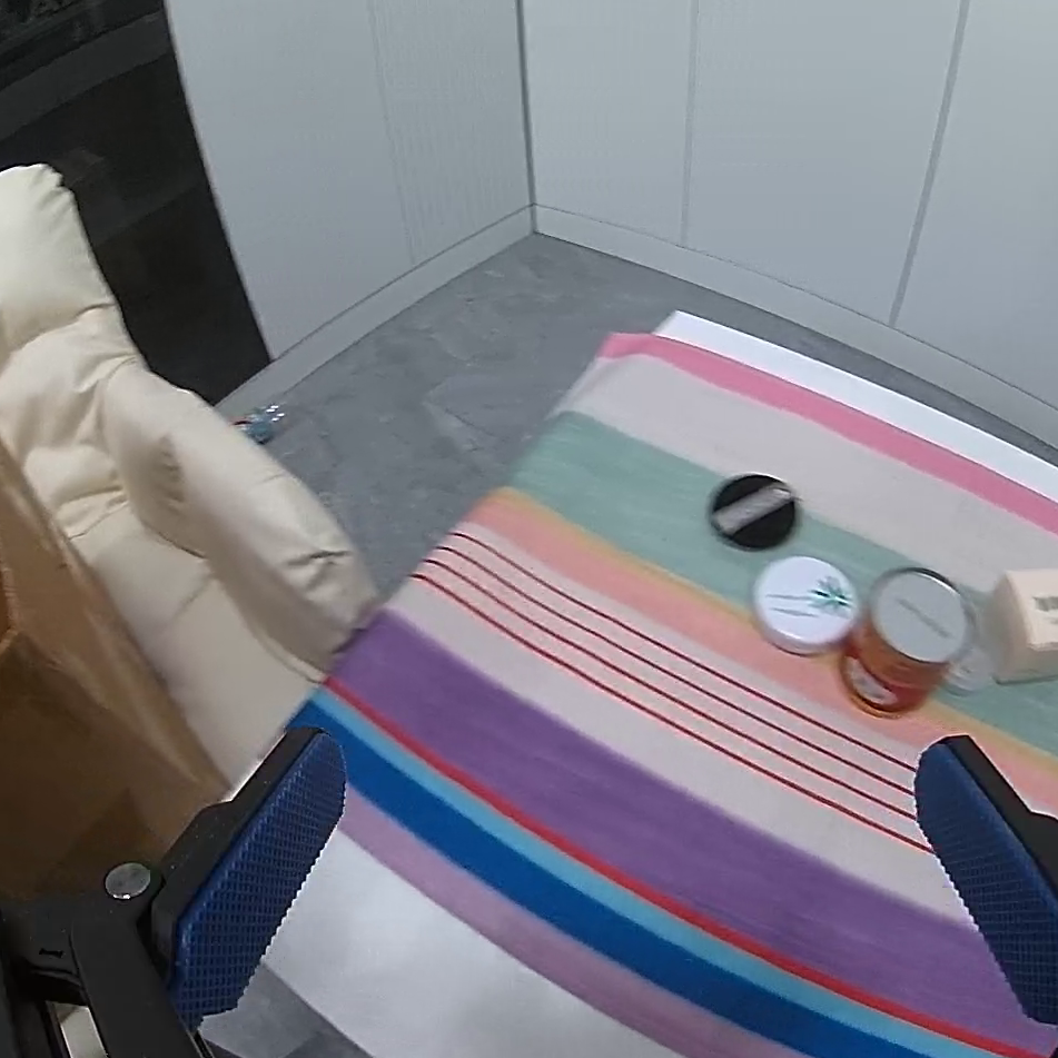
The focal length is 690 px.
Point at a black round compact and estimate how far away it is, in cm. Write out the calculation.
Pixel: (751, 511)
Endpoints: (707, 513), (799, 513)
Apparent size = 799 − 707 = 92 px
True size ≈ 5.7 cm
Depth = focal length × true size / apparent size = 690 × 5.7 / 92 = 42.8 cm
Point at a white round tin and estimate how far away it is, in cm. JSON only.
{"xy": [807, 604], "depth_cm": 36.2}
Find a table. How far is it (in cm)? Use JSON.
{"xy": [576, 1040], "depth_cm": 24.0}
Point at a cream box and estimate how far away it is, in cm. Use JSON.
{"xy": [1050, 621], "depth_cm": 31.9}
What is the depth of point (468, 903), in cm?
27.9
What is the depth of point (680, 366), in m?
0.509
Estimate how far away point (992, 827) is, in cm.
7.7
